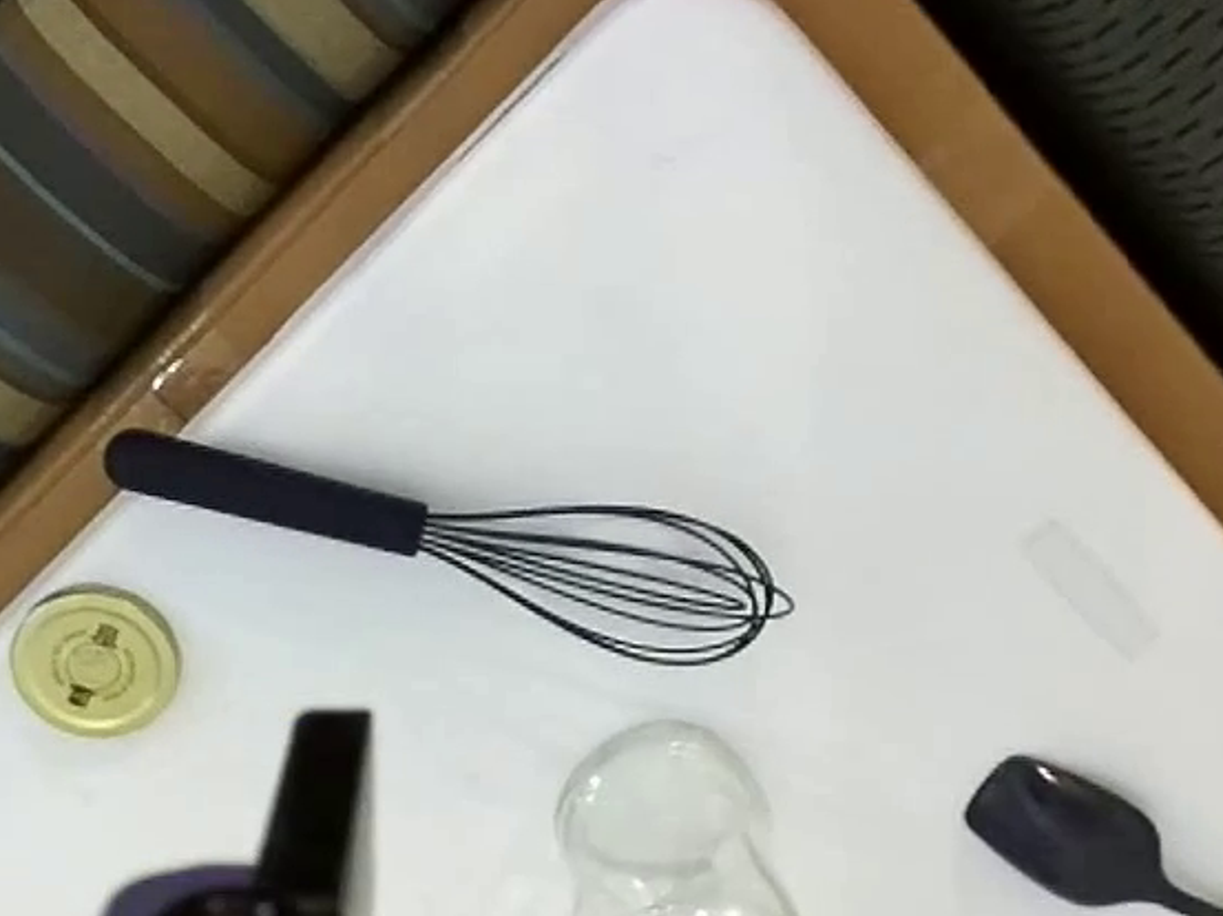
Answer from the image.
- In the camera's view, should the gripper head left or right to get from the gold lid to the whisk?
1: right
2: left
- 1: right
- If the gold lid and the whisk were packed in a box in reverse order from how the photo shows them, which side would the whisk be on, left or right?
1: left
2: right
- 1: left
